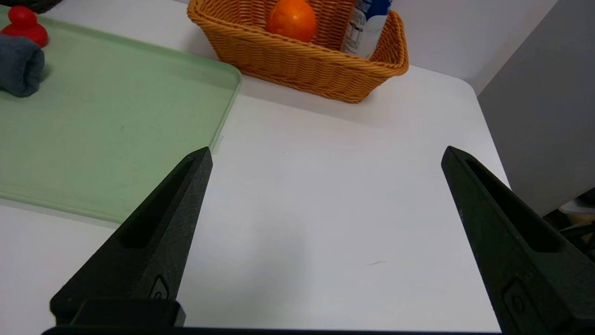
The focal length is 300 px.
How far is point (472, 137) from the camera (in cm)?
47.3
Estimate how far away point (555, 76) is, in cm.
60.9
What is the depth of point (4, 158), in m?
0.295
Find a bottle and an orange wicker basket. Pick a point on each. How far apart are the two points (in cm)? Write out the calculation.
Bottle: at (360, 49), depth ~ 43.2 cm
Orange wicker basket: at (308, 66), depth ~ 40.1 cm
Offset across the image ~ 8.3 cm
Depth offset = 43.2 - 40.1 = 3.1 cm
Total distance = sqrt(offset across the image**2 + depth offset**2) = sqrt(8.3**2 + 3.1**2) = 8.9 cm
